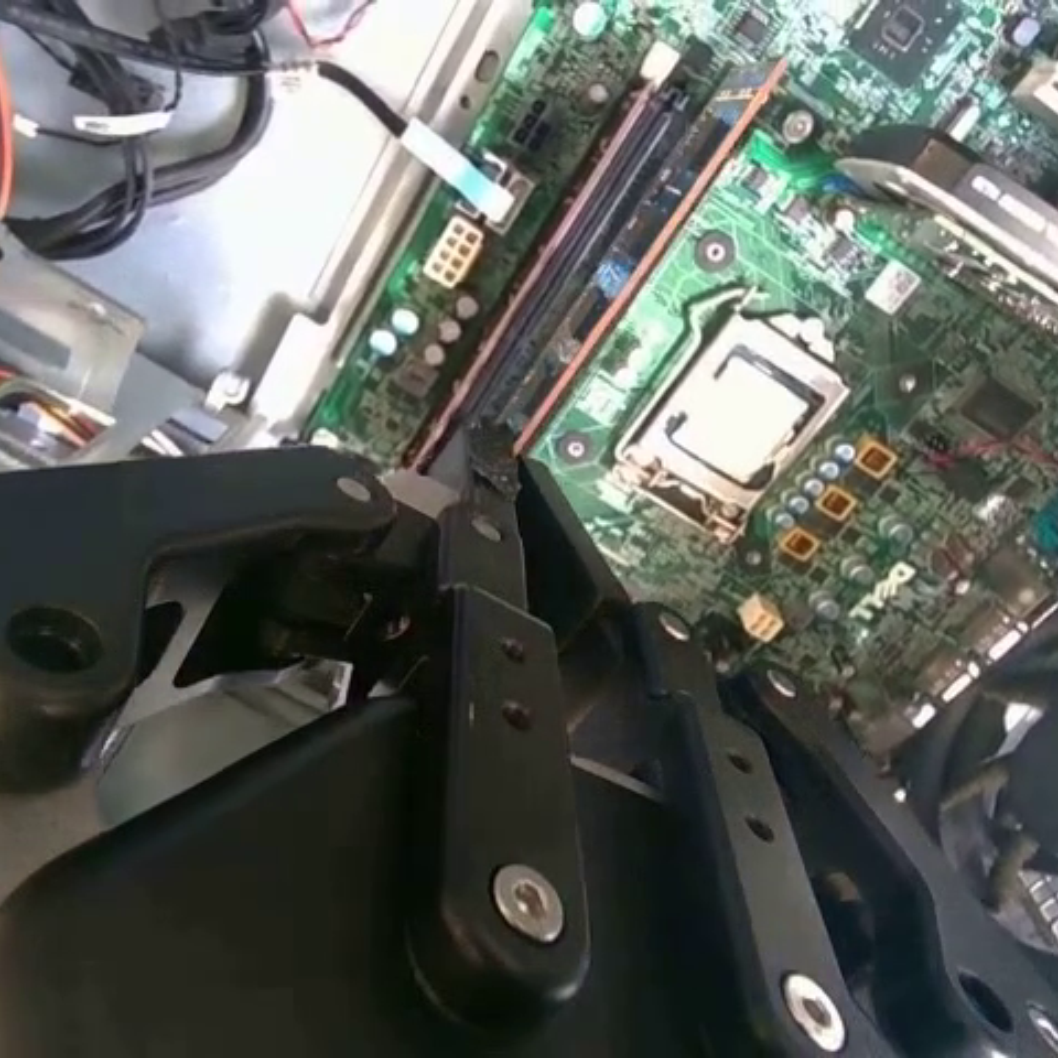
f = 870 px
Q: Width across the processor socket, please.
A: 4.9 cm.
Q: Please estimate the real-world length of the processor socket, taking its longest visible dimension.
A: 7.2 cm.
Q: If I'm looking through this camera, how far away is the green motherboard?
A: 28.1 cm.
